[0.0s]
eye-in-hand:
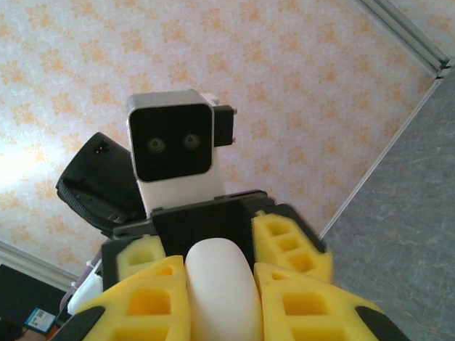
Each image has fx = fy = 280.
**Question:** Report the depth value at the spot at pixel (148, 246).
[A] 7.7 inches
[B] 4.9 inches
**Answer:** B

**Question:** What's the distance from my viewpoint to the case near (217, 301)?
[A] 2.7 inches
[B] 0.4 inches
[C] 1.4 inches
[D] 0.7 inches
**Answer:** A

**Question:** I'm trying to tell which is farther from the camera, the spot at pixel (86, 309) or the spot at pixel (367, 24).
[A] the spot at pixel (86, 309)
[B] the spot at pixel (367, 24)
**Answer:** B

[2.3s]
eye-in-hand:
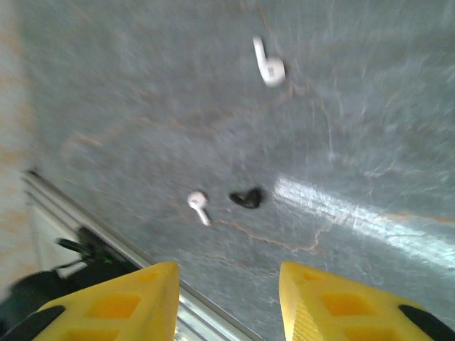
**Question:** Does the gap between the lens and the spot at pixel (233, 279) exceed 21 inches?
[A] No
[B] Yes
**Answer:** A

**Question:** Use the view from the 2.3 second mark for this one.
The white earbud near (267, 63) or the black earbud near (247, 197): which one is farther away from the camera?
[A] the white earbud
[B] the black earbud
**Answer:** B

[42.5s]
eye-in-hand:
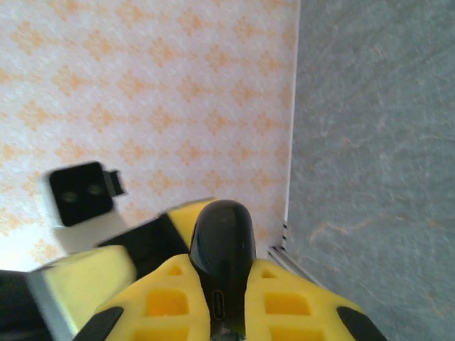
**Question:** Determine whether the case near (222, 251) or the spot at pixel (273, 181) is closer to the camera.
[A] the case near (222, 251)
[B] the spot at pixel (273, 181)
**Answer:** A

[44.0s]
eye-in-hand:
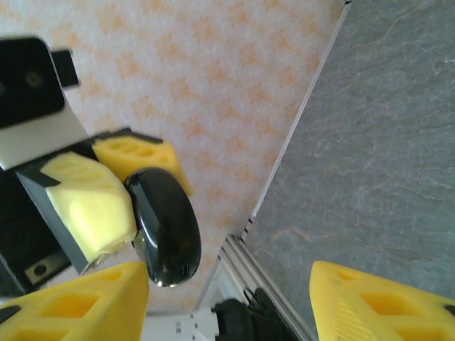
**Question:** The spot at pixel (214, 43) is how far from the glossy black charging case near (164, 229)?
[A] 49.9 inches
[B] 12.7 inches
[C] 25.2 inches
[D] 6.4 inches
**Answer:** C

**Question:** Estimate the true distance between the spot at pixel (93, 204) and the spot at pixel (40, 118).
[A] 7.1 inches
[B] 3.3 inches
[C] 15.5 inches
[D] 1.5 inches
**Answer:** B

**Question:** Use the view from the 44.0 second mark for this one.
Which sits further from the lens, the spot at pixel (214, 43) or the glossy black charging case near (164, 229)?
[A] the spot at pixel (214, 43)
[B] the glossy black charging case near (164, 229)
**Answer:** A

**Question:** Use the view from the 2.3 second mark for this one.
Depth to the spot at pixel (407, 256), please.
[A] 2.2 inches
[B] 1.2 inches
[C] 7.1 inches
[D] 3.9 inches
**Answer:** C

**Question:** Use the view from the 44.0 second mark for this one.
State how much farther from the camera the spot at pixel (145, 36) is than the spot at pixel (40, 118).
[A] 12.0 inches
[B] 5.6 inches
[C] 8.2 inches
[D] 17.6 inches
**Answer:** D

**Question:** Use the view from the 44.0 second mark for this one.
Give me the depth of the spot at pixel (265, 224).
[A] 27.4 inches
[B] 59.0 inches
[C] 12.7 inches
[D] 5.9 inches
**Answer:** A

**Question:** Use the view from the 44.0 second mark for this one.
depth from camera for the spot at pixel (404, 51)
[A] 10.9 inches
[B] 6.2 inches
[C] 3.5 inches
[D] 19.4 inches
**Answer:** D

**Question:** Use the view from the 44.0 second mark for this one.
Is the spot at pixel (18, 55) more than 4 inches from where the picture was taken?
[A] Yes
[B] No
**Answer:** A

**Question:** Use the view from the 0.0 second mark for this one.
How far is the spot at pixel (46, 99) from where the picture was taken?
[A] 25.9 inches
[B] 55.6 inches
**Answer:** A

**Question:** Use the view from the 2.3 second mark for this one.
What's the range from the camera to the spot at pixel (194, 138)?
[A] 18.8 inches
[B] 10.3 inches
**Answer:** B

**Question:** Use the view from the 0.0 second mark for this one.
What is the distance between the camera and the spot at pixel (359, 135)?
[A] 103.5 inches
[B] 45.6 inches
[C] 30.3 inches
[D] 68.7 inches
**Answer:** C

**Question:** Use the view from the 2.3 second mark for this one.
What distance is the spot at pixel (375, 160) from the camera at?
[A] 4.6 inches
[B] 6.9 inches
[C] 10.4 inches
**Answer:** B

